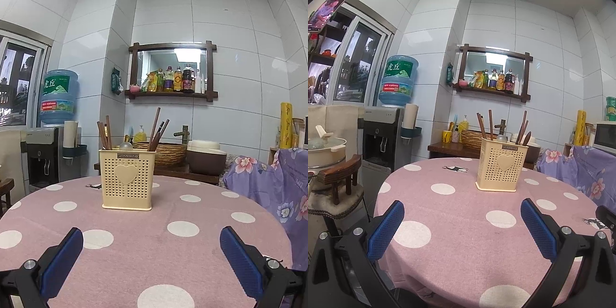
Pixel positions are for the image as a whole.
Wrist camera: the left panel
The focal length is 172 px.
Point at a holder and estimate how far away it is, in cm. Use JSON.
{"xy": [127, 180], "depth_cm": 42.4}
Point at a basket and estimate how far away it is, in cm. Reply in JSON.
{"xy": [165, 154], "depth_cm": 100.6}
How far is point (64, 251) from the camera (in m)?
0.08
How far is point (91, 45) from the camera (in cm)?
96.3
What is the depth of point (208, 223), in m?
0.39
